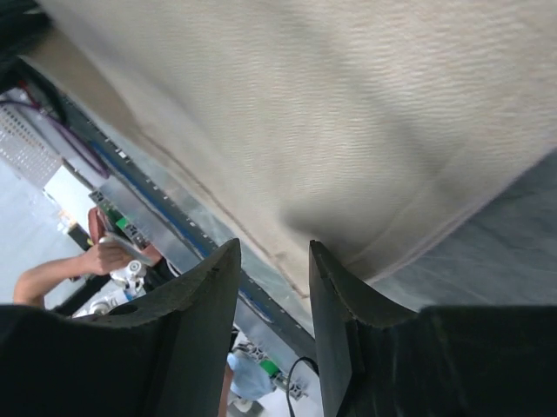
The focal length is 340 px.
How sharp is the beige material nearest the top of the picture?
Soft and somewhat blurry
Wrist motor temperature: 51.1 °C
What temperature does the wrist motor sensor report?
The wrist motor sensor reports 51.1 °C.
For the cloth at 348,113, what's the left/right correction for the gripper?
0.02 m right.
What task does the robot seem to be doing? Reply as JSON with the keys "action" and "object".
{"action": "handling or folding", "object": "beige cloth"}
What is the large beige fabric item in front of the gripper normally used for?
Fabric like this is normally used for things such as wiping, drying or covering surfaces.
